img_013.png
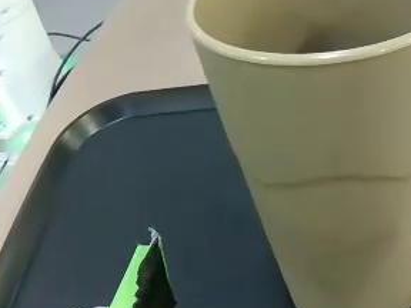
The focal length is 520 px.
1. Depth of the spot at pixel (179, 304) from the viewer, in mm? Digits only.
262
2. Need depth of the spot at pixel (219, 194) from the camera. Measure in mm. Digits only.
314
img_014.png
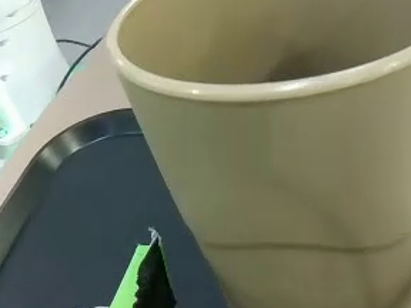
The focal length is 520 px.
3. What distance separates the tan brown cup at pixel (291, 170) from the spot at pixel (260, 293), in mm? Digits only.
52
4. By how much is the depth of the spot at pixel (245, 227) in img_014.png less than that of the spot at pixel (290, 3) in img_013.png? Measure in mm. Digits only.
79
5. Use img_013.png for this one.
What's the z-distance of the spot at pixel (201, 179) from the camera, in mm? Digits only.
330
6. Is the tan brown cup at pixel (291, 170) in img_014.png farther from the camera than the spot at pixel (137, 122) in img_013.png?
no
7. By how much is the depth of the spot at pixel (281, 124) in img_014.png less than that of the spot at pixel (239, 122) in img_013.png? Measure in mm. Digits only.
60
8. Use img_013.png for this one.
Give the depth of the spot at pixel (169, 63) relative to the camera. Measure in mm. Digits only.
460
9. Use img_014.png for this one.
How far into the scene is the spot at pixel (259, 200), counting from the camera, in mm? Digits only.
104
